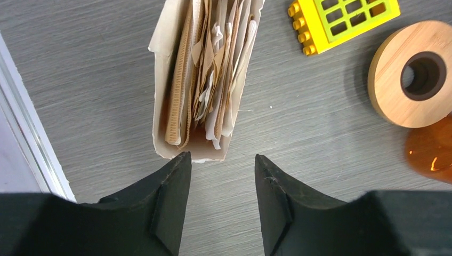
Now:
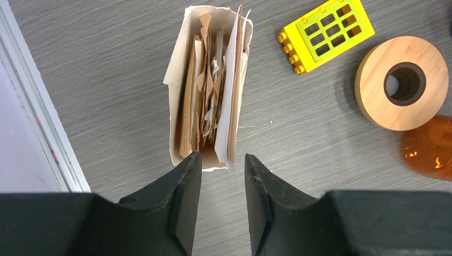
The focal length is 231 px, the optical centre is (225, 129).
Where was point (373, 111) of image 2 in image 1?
[385, 104]
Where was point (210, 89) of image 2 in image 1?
[210, 62]
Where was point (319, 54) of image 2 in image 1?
[334, 34]
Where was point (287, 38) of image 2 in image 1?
[299, 11]
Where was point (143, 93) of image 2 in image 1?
[127, 62]
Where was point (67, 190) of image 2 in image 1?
[36, 169]
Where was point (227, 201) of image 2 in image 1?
[216, 190]
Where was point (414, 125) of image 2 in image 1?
[426, 122]
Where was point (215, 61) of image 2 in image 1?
[217, 27]
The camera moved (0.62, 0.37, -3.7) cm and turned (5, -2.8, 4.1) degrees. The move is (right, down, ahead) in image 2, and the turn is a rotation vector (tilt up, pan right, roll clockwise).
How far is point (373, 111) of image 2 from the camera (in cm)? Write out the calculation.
In image 1: (385, 104)
Lens distortion: small
Corrected for the turn = (385, 104) rotated by (-5, 2.8, -4.1) degrees = (399, 112)
Shift in x = 399 − 373 = 26 px
Pixels from centre = 399 − 225 = 174 px
Depth = (focal length × move right − pixels from centre × move ahead) / shift = (231 × 0.62 − 174 × (-3.7)) / 26 = (143.22 − (-643.8)) / 26 = 787.02 / 26 = 30.3 cm
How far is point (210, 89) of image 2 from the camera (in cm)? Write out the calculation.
In image 1: (210, 62)
Lens distortion: small
Corrected for the turn = (210, 62) rotated by (-5, 2.8, -4.1) degrees = (218, 84)
Shift in x = 218 − 210 = 8 px, too small to triangulate
Estimated depth ≈ 19.7 cm
